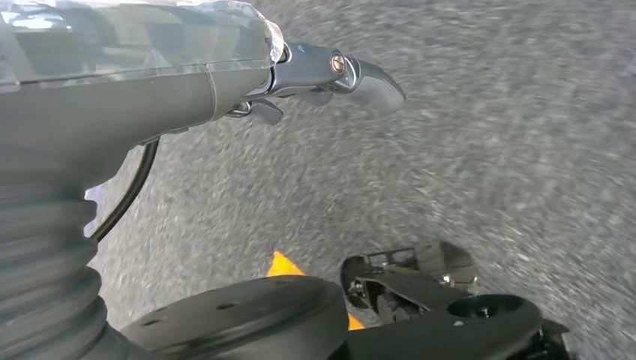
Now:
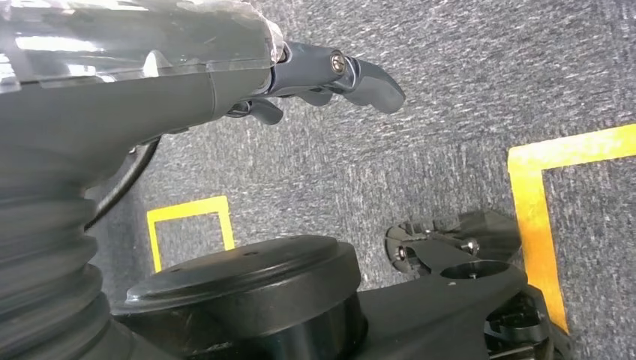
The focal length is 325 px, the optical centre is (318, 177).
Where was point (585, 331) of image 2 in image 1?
out of view
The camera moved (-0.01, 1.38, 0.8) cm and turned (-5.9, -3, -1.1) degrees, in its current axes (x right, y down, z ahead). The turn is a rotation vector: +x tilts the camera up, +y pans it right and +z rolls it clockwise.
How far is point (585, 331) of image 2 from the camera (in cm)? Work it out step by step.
Match in image 1: out of view, so can't triangulate
Depth: about 23.6 cm
